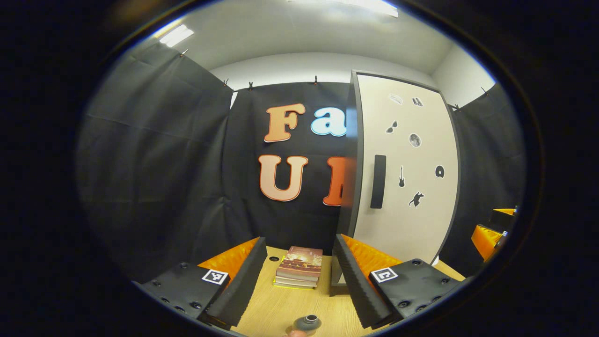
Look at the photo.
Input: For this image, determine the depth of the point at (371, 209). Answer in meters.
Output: The point at (371, 209) sits about 0.358 meters away.
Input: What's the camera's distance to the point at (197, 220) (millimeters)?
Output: Maybe 727 millimeters.
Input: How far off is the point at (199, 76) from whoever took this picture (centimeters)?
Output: The depth is 67.6 centimeters.
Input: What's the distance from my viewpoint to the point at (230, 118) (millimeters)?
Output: 1031 millimeters.
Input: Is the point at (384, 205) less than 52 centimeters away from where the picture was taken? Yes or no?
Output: Yes.
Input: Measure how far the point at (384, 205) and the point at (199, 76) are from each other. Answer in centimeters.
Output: ~130.2 centimeters
